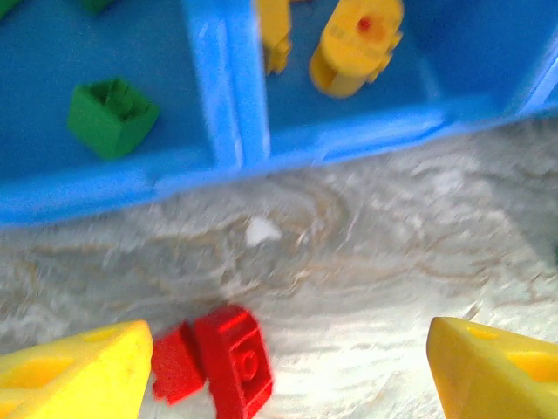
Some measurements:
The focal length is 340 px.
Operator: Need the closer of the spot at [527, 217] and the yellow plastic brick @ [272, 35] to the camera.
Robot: the yellow plastic brick @ [272, 35]
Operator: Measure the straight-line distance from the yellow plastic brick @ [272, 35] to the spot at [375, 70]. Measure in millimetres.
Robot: 65 millimetres
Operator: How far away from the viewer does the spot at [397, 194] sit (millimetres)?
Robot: 229 millimetres
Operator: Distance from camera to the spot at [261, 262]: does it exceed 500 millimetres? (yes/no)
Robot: no
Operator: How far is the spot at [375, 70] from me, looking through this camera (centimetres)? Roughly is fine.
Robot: 21 centimetres
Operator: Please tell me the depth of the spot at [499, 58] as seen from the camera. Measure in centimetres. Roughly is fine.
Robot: 18 centimetres
